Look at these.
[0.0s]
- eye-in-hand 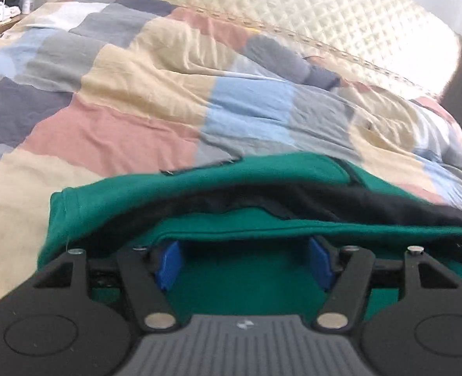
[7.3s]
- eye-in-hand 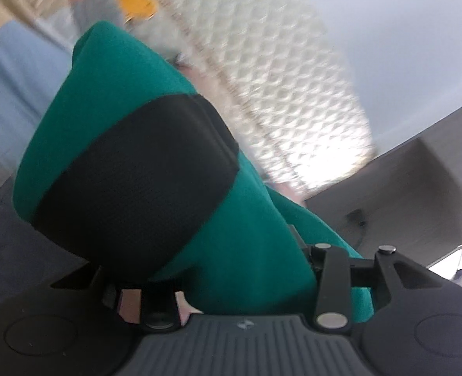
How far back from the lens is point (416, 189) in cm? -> 133.9
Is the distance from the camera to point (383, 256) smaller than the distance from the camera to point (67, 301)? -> no
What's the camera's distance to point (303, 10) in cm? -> 70.8
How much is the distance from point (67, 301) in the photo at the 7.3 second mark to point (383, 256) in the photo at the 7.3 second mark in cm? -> 10.4
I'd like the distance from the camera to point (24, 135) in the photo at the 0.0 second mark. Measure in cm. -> 32.4
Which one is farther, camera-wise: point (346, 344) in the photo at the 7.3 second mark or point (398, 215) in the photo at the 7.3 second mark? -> point (398, 215) in the photo at the 7.3 second mark
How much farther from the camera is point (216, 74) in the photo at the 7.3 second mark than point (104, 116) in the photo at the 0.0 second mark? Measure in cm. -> 38.0
